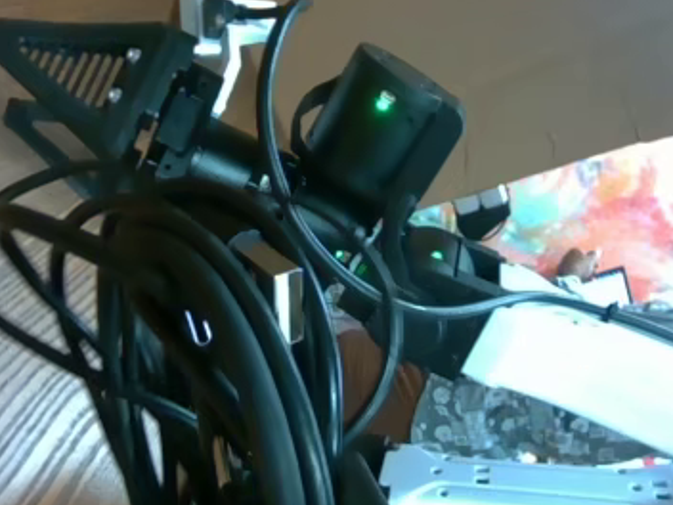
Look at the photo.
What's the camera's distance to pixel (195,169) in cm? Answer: Close to 30.7 centimetres.
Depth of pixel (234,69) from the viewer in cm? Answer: I'd estimate 34.6 centimetres.
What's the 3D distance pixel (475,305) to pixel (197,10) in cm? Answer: Somewhere around 21.6 centimetres.
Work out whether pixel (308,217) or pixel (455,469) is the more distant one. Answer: The more distant is pixel (455,469).
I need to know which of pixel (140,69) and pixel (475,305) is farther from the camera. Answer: That's pixel (475,305).
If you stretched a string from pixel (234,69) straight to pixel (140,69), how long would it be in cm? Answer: It's about 8.8 centimetres.
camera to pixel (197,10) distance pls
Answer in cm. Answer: I'd estimate 33.5 centimetres.
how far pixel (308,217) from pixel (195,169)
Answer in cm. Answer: I'd say 6.3 centimetres.
